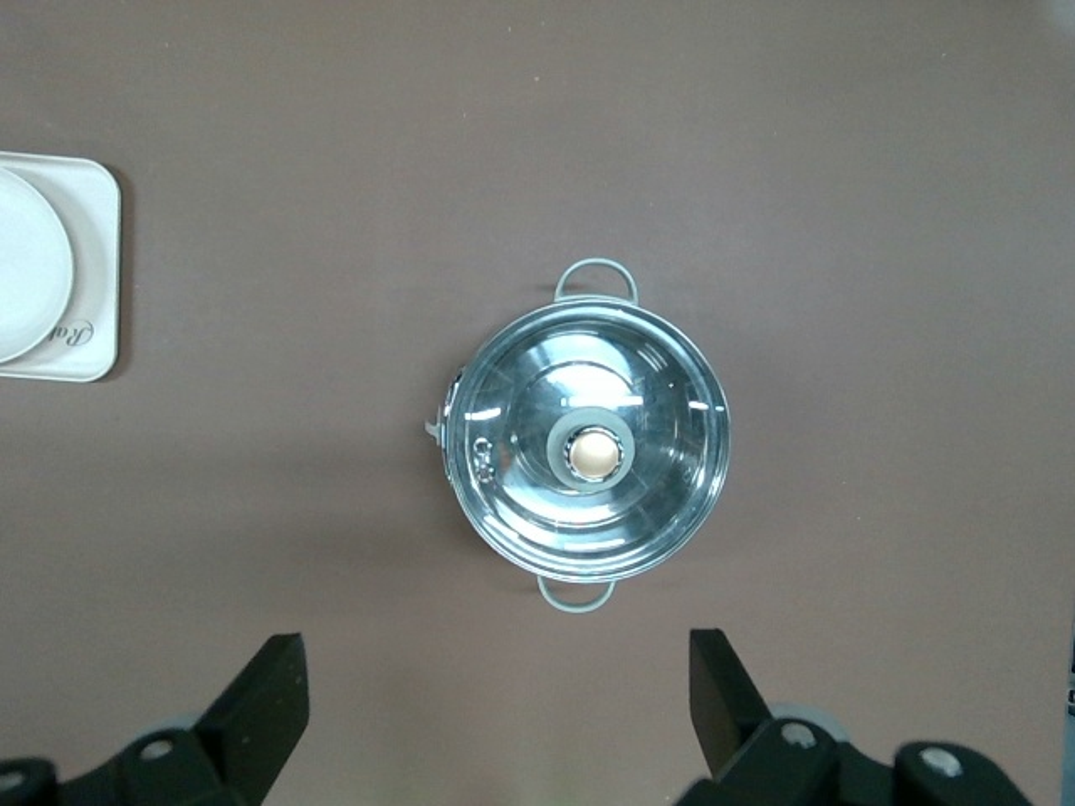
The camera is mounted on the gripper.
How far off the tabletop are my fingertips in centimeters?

51.5 cm

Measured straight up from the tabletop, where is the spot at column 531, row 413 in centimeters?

5.8 cm

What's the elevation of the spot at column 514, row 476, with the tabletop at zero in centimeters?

6.9 cm

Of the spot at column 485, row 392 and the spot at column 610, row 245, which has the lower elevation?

the spot at column 610, row 245

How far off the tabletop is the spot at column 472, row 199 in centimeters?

0.0 cm

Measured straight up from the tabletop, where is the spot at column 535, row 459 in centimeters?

6.8 cm

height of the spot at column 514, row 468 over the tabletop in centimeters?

6.6 cm

